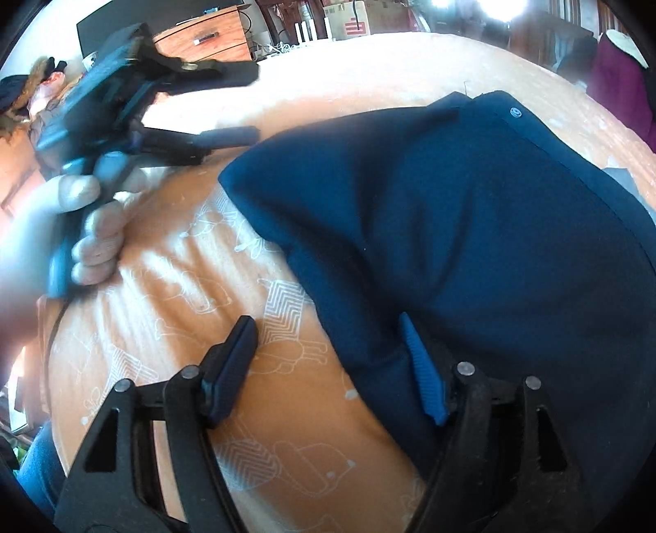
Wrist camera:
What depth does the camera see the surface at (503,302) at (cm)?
9.2
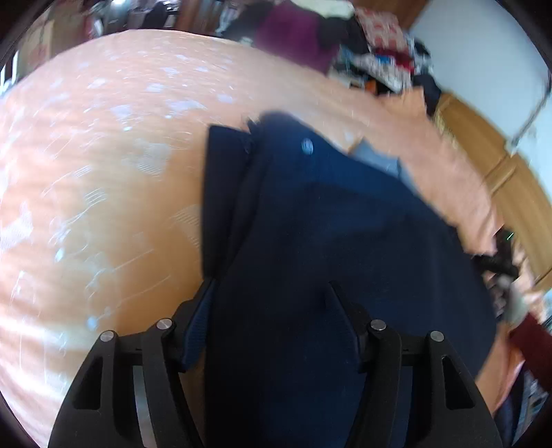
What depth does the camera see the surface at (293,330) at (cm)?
10.9
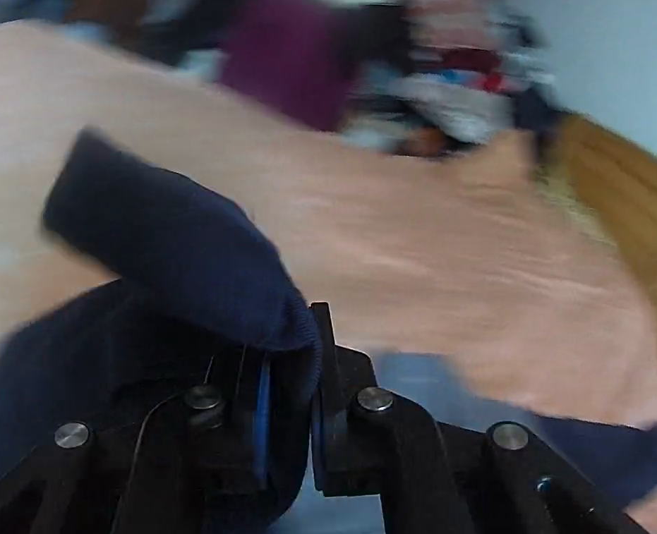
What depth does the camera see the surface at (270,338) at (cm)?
9.3
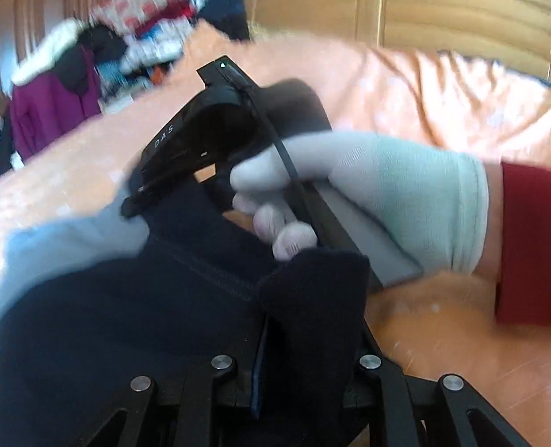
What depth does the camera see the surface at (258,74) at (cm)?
65.7
